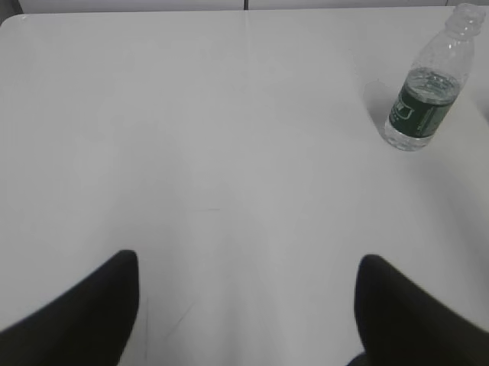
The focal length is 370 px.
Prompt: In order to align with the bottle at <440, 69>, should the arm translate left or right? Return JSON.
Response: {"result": "right"}

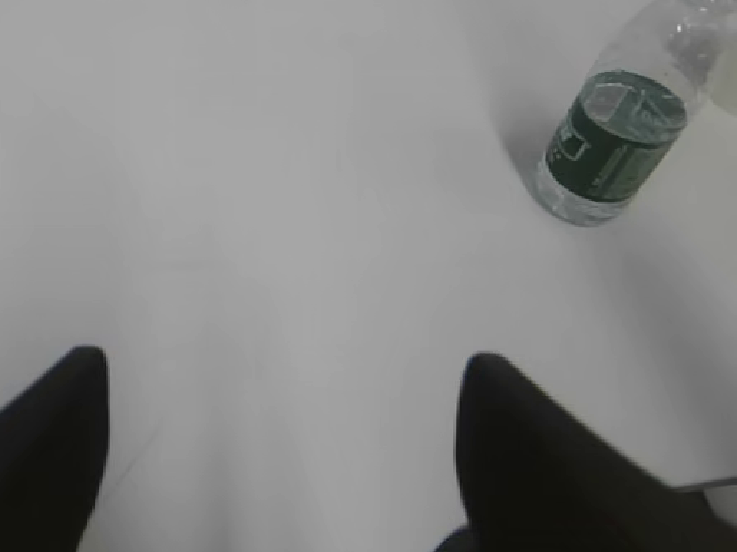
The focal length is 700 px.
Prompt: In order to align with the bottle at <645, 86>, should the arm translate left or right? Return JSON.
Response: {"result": "right"}

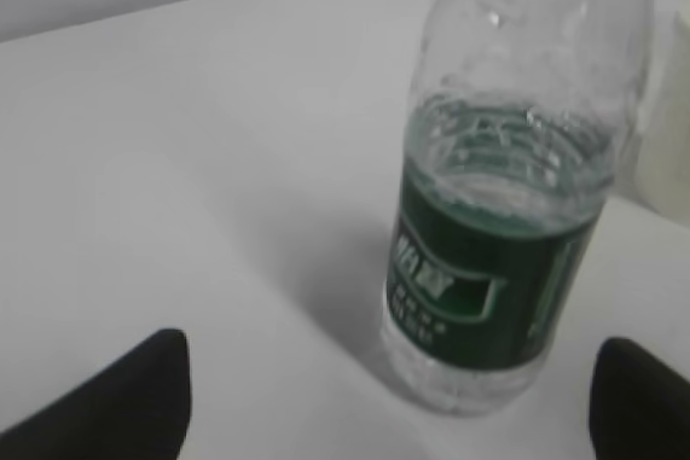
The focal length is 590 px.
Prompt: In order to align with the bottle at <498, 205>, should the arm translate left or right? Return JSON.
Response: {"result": "right"}

